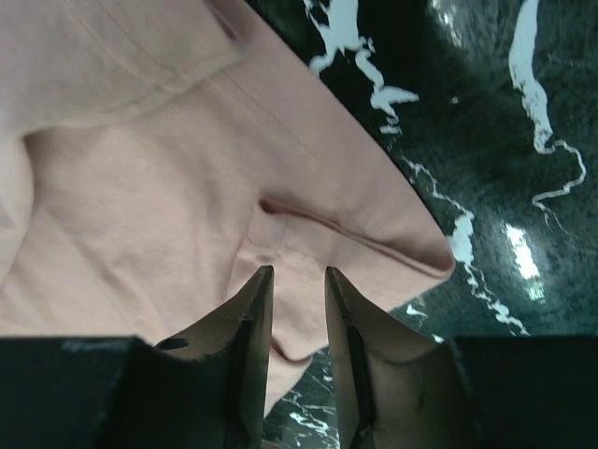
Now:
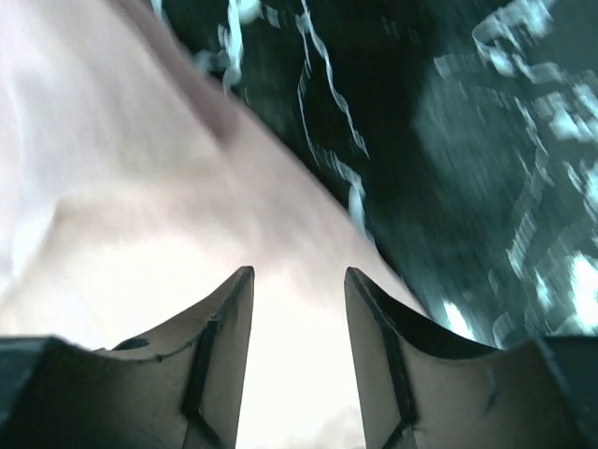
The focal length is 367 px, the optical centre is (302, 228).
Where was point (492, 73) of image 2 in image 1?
out of view
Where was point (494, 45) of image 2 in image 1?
out of view
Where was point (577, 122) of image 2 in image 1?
out of view
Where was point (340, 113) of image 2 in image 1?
out of view
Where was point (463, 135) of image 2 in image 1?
out of view
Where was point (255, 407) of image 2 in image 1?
hidden
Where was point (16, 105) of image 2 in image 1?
out of view
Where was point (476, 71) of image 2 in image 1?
out of view
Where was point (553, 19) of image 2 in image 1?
out of view
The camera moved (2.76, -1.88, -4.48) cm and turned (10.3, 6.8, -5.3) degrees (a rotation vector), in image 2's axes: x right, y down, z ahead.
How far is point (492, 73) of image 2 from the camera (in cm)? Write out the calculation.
Same point in image 1: out of view, so can't triangulate
Depth by eye ≈ 12.1 cm
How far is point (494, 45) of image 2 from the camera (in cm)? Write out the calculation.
Same point in image 1: out of view, so can't triangulate
Depth by eye ≈ 11.6 cm
